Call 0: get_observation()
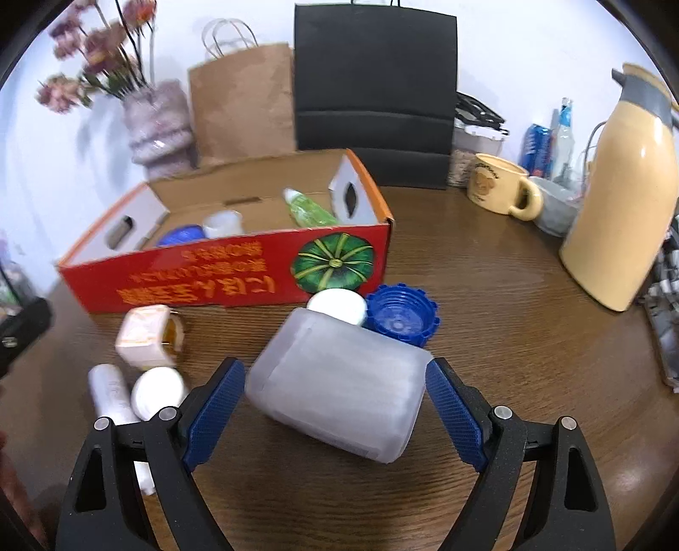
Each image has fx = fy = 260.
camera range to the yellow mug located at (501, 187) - 0.312 m
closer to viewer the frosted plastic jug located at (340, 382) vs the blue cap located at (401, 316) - the frosted plastic jug
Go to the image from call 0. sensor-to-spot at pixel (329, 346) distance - 0.131 m
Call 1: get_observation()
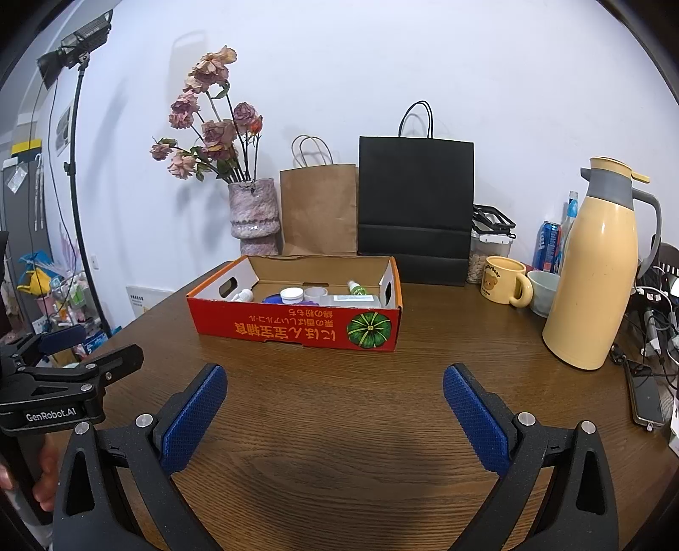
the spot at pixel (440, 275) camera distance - 0.545 m
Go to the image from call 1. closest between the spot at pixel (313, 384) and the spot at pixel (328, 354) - the spot at pixel (313, 384)
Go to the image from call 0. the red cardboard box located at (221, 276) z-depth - 0.177 m
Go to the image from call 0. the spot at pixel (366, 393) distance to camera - 0.112 m
